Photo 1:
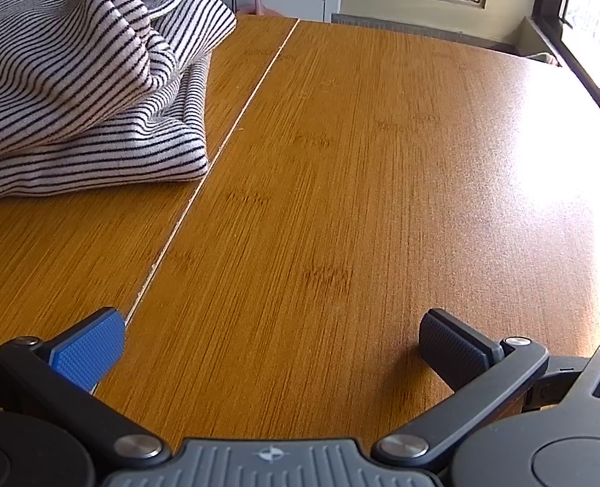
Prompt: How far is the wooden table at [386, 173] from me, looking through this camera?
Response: 9.3 inches.

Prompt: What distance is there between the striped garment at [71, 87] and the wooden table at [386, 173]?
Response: 6.4 inches.

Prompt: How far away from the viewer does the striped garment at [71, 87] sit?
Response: 6.2 inches.

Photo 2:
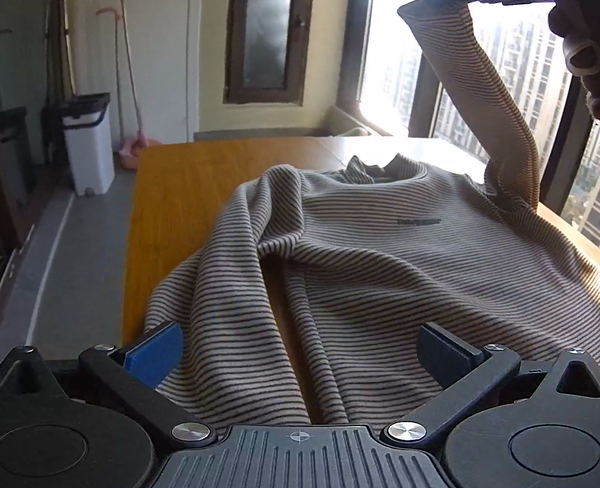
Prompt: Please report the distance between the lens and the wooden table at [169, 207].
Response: 14.9 inches.

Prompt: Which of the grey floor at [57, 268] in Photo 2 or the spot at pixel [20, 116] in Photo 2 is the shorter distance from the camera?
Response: The grey floor at [57, 268] in Photo 2.

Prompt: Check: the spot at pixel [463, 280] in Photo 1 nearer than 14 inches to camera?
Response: Yes.

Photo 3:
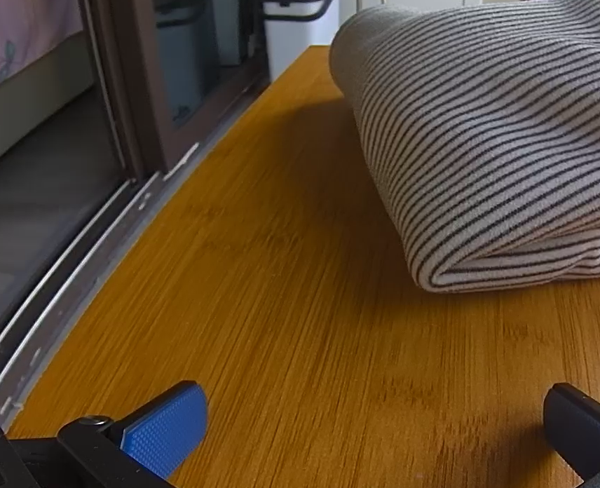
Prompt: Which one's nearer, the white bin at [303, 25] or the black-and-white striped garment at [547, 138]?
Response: The black-and-white striped garment.

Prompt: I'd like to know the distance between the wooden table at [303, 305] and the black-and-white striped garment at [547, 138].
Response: 4.5 inches.

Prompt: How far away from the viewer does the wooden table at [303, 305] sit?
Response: 8.2 inches.

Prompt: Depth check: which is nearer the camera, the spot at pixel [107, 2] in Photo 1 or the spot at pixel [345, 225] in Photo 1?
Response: The spot at pixel [107, 2] in Photo 1.

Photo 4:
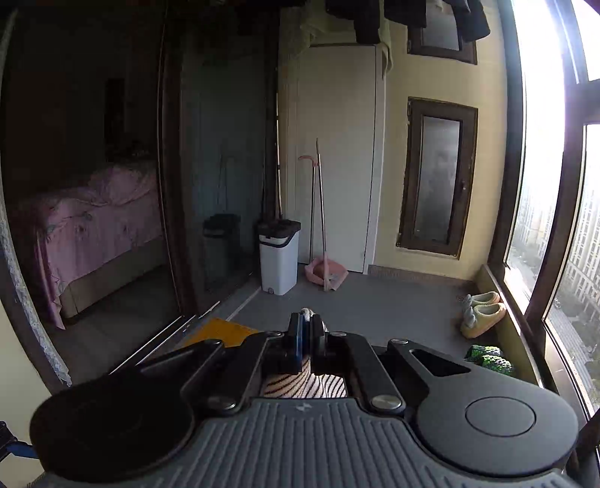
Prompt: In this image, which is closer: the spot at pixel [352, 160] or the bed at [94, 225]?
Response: The bed at [94, 225].

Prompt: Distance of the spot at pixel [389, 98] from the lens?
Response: 58.6 inches.

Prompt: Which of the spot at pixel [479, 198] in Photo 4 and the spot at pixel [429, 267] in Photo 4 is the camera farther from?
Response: The spot at pixel [429, 267] in Photo 4.

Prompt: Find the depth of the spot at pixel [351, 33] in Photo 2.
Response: 72.6 inches.

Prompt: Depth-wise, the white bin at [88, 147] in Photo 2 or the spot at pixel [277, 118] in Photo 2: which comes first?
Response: The white bin at [88, 147] in Photo 2.

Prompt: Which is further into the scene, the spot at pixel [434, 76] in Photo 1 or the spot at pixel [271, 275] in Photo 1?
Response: The spot at pixel [434, 76] in Photo 1.

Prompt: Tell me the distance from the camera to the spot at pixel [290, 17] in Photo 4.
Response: 52.8 inches.

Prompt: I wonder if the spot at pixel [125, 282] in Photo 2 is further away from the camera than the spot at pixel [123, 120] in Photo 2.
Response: No.

